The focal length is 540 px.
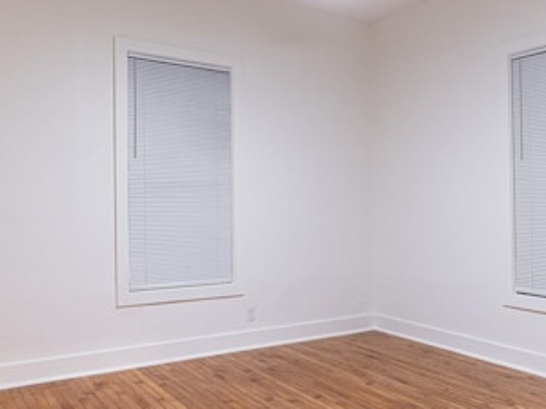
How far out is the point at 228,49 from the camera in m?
4.34

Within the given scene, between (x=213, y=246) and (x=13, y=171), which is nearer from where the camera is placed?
(x=13, y=171)

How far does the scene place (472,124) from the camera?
13.9ft

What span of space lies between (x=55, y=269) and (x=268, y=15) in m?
2.67

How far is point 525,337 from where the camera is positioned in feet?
12.8

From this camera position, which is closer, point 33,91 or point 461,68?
point 33,91

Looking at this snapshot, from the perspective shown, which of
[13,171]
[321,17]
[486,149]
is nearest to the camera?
[13,171]

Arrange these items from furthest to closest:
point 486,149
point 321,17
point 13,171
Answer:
point 321,17
point 486,149
point 13,171

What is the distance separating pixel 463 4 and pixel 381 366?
2.85 metres

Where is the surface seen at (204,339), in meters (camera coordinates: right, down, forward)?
(-0.53, 1.03, 4.16)

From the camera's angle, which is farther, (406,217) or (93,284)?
(406,217)

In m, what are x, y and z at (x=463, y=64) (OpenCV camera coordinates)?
(1.48, -1.10, 4.33)

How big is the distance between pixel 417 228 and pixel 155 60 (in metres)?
2.55

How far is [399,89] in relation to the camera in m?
4.88

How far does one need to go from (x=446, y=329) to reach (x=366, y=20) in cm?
285

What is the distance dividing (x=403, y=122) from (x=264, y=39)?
1413 millimetres

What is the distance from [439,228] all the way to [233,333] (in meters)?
1.87

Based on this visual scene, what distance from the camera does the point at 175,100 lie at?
161 inches

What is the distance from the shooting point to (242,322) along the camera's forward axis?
14.4ft

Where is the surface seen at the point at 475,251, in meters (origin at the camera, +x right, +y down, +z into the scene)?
(1.54, 0.36, 4.23)

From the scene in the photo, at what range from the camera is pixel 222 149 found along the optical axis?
431cm

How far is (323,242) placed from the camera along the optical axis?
4862 millimetres

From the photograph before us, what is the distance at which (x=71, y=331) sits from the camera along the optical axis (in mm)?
3624
